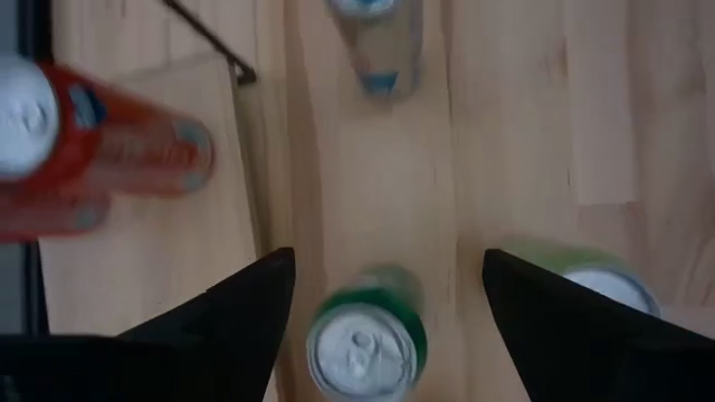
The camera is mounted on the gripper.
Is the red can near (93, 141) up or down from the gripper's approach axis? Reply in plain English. In the gripper frame, the vertical direction toward the red can near (93, 141) is up.
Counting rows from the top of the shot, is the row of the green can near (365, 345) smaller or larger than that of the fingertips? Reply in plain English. The row number is larger for the green can near (365, 345).
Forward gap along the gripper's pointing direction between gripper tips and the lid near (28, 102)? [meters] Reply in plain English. Looking down the gripper's axis, the fingertips are behind the lid near (28, 102) by 0.065 m.
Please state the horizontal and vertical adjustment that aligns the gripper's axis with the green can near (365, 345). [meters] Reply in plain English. Aligning the claw with the green can near (365, 345) in the end effector's frame takes 0.007 m left and 0.067 m down.
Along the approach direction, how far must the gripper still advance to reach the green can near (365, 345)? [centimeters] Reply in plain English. Along the tool axis, the green can near (365, 345) sits beyond the tool tip by 4.2 cm.
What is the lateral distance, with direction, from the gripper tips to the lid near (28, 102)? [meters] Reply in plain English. In the left-right direction, the lid near (28, 102) is displaced from the claw by 0.155 m left.
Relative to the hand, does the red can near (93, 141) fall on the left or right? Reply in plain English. Relative to the end effector, the red can near (93, 141) falls on the left.
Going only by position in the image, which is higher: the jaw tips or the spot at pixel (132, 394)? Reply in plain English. In the image, the jaw tips appear higher than the spot at pixel (132, 394).
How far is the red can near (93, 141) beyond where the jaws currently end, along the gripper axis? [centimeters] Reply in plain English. The approach depth from the fingertips to the red can near (93, 141) is about 7.6 cm.
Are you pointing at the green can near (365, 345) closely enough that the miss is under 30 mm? no
